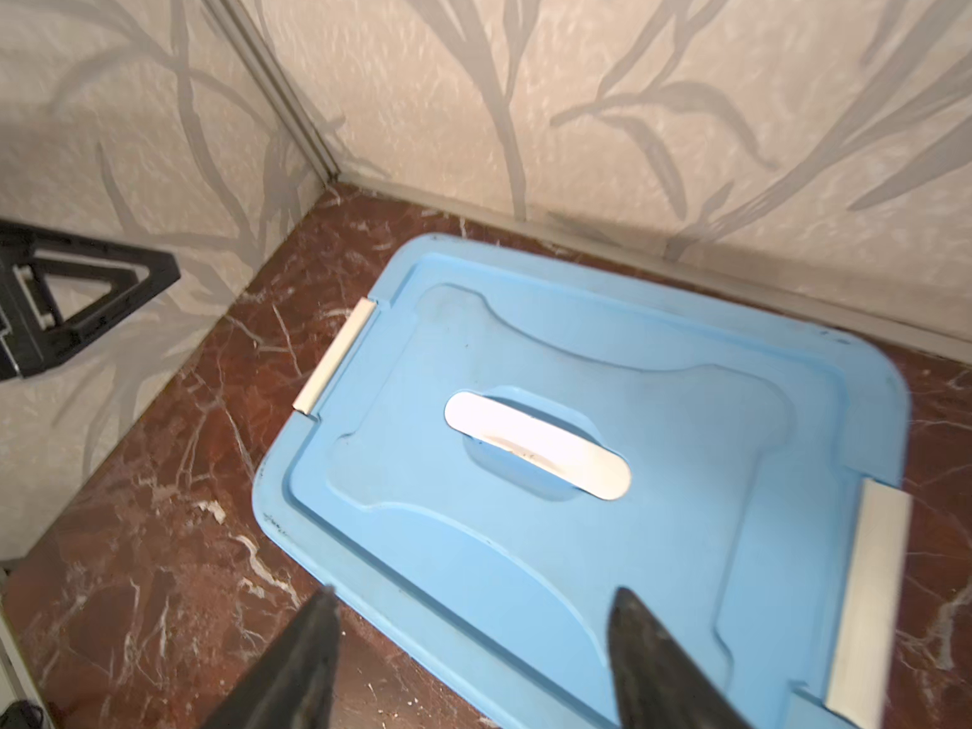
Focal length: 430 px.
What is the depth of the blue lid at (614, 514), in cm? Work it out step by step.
True span ~ 31.9 cm
Edge pixels: (277, 439), (847, 567)
Span in the image = sqrt((847 - 277)**2 + (567 - 439)**2) = 584 px
Distance from the camera = focal length * true span / span in the image = 430 * 31.9 / 584 = 23.5 cm
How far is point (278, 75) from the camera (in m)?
0.636
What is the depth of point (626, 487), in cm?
22.5
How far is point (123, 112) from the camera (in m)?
0.532
